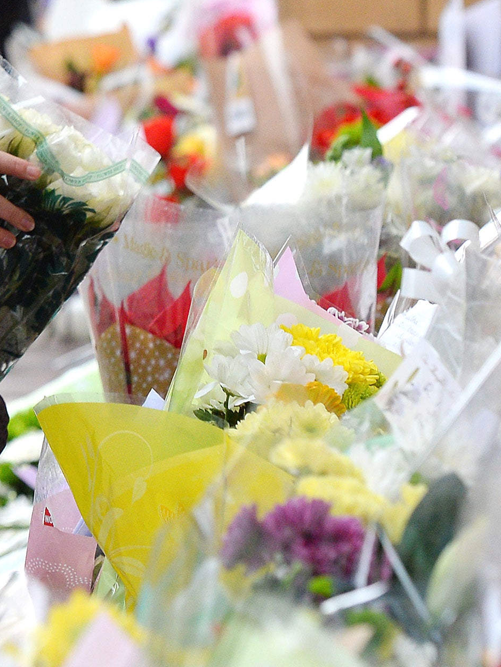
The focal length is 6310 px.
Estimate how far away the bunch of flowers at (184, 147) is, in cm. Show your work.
Endpoints: (163, 94), (180, 200)
Actual span ≈ 15.5 cm
Apparent span = sqrt((180 - 163)^2 + (200 - 94)^2) = 107 px
Distance from the camera = focal length * actual span / apparent span = 6310 * 15.5 / 107 = 914.1 cm
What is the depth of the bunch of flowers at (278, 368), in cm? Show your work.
Endpoints: (195, 396), (385, 377)
Actual span ≈ 15.8 cm
Apparent span = sqrt((385 - 195)^2 + (396 - 377)^2) = 191 px
Distance from the camera = focal length * actual span / apparent span = 6310 * 15.8 / 191 = 522.0 cm
